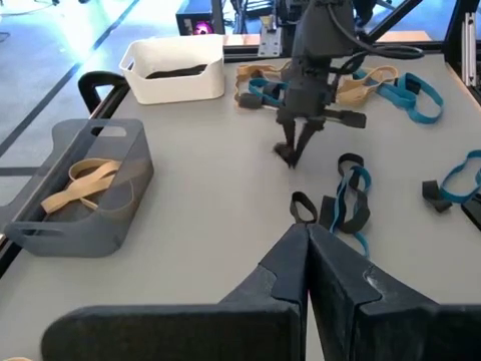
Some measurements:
Once the photo is flipped left to right, which side of the frame holds the white basket at pixel (166, 54), right or left?
right
Cutting the print down the middle and keeping only the right piece, would you still have most of the white basket at pixel (166, 54)?
no
